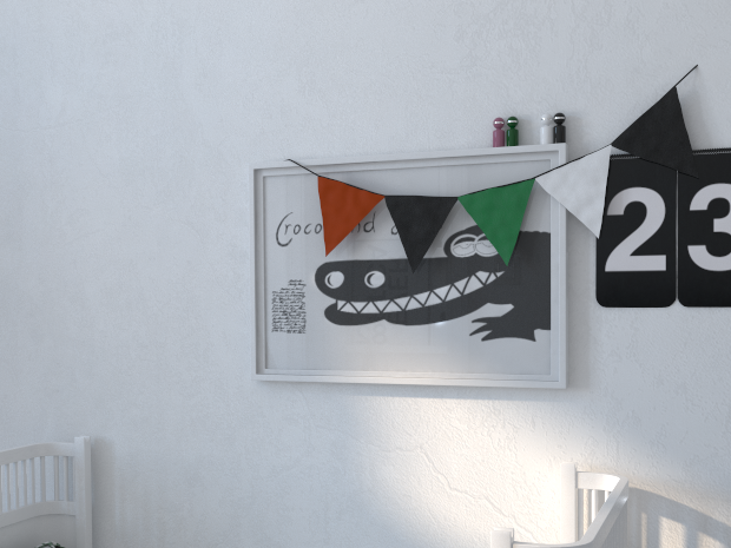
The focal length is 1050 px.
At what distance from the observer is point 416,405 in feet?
7.41

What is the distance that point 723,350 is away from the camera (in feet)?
6.76

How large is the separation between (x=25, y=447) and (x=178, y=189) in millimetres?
721

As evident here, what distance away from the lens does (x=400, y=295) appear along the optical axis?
225cm

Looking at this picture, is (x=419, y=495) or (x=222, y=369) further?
(x=222, y=369)

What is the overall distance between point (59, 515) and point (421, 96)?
1.33m

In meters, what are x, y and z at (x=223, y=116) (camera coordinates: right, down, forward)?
(-0.33, -0.36, 2.42)

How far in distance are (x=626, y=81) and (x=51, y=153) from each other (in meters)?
1.37

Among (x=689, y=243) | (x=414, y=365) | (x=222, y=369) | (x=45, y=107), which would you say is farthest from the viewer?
(x=45, y=107)

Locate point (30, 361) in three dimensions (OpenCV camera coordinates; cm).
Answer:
(-85, 22, 260)

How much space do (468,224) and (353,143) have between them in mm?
324

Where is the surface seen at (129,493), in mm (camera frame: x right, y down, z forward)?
(-576, 534, 2494)

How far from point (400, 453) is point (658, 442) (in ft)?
1.75

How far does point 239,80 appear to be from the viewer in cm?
241

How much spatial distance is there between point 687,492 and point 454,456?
47 centimetres

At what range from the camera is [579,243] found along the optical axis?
7.06 feet

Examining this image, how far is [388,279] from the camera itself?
7.41 ft

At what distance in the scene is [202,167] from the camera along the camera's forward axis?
2.44 metres

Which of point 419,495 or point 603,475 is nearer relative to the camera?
point 603,475

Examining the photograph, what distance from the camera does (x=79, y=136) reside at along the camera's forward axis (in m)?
2.55

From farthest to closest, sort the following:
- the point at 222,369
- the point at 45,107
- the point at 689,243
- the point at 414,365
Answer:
1. the point at 45,107
2. the point at 222,369
3. the point at 414,365
4. the point at 689,243

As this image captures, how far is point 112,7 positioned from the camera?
99.3 inches

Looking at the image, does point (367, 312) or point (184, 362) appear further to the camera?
point (184, 362)
